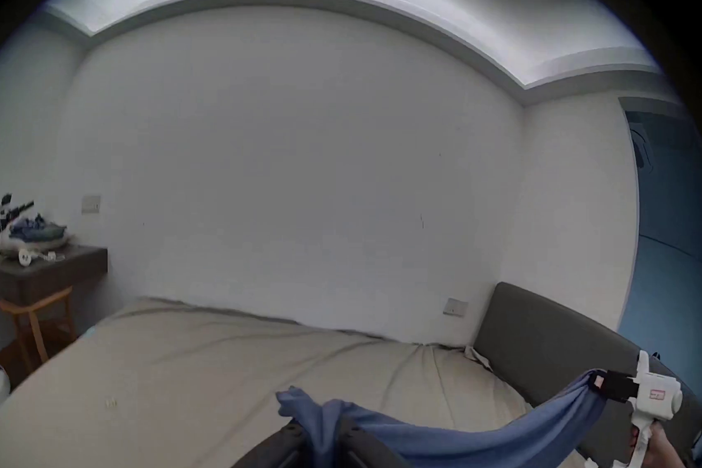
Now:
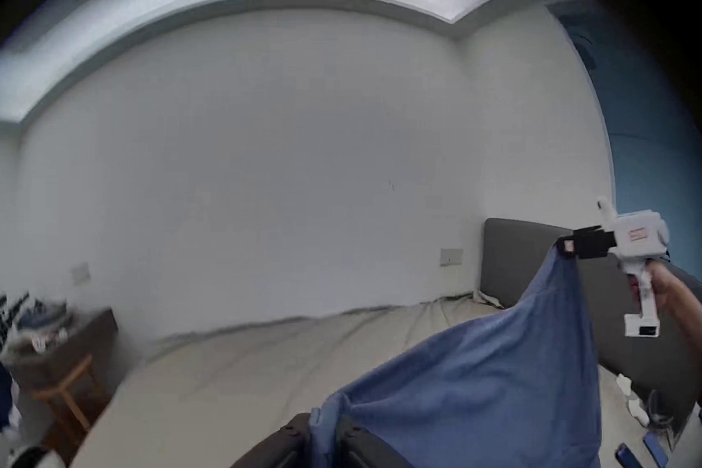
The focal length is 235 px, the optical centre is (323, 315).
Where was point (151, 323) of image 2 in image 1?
[143, 277]
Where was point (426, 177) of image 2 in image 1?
[456, 225]
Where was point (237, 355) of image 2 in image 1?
[221, 337]
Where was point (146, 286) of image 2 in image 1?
[150, 238]
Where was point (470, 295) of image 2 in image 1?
[463, 349]
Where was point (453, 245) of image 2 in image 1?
[460, 298]
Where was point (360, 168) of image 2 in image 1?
[399, 196]
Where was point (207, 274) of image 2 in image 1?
[216, 247]
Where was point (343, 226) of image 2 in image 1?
[365, 245]
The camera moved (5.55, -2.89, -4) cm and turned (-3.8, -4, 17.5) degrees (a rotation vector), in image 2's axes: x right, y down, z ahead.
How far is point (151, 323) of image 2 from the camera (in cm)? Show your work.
Same point in image 1: (143, 277)
Lens distortion: too large to triangulate
Depth by eye ≈ 108.2 cm
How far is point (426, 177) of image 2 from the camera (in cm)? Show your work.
Same point in image 1: (456, 225)
Lens distortion: too large to triangulate
Depth by eye ≈ 101.8 cm
